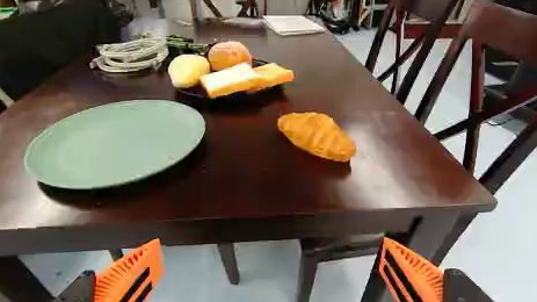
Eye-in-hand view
(1) For grasp planning: is the width of the croissant more than 3.5 centimetres?
Solution: yes
(2) Hey, the place where the dark dish at pixel 255,95 is: how would the croissant at pixel 318,135 have to move to get there, in the camera's left/right, up/down and forward/back?
Solution: 10.0 centimetres left, 11.5 centimetres up, 17.9 centimetres forward
